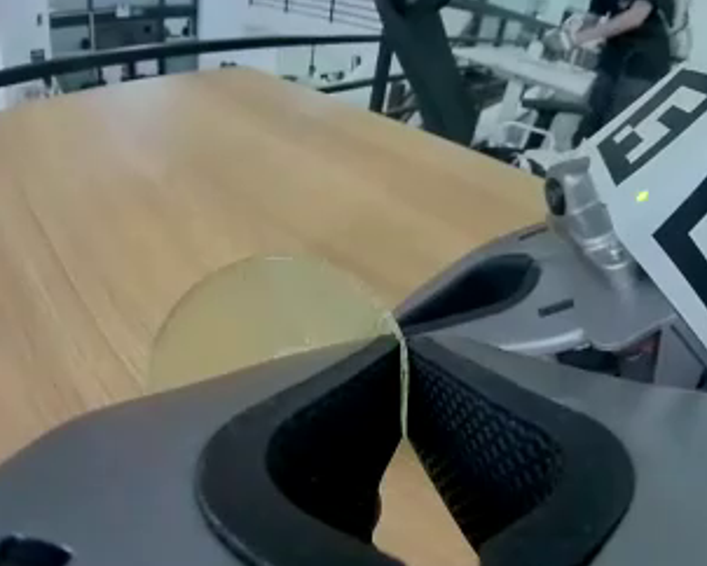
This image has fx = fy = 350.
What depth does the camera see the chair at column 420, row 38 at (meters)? Roughly 0.672 meters
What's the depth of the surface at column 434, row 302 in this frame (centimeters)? Roughly 18.1 centimeters
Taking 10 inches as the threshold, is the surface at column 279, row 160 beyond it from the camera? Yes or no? Yes
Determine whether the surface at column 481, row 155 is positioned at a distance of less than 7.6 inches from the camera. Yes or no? No
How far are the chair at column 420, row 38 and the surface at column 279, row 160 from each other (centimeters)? Roughly 56.0 centimeters
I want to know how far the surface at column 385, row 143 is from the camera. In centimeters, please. Roughly 46.3 centimeters
